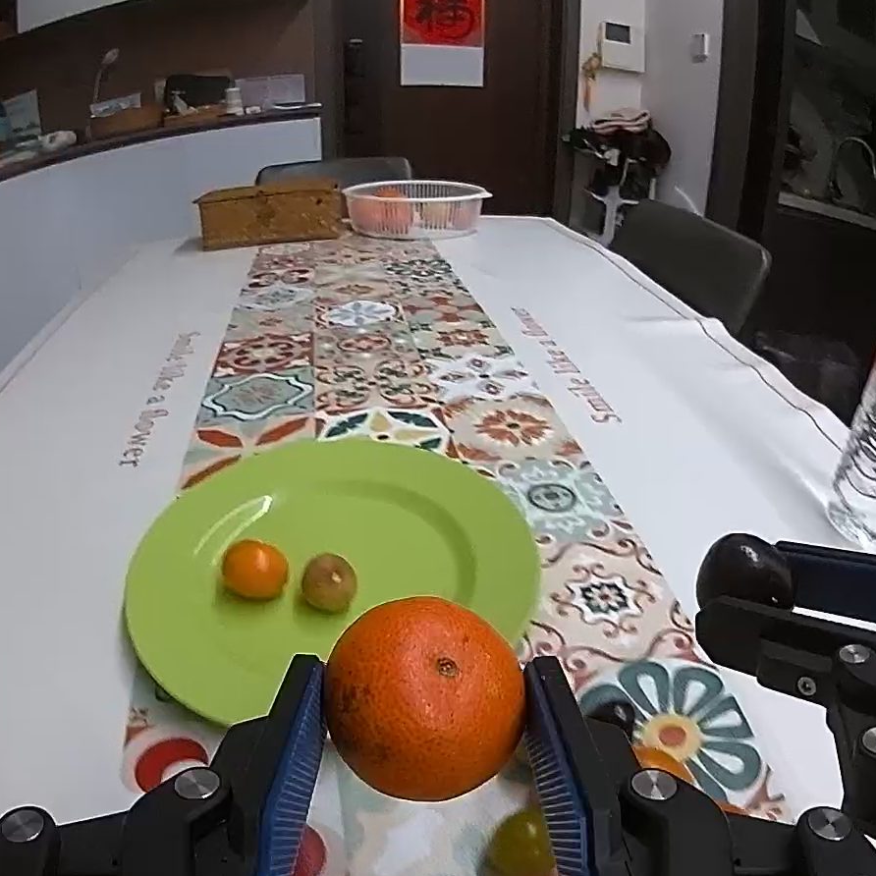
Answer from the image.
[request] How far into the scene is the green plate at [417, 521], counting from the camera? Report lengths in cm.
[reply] Estimated at 35.1 cm.
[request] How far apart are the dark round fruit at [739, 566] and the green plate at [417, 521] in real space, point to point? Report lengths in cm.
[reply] Just about 22.7 cm.
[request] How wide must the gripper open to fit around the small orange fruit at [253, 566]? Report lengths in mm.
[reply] That'd be about 34 mm.
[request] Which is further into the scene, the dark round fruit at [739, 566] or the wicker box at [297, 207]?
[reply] The wicker box, it's more distant.
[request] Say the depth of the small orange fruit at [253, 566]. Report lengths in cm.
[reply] Roughly 29.2 cm from the viewpoint.
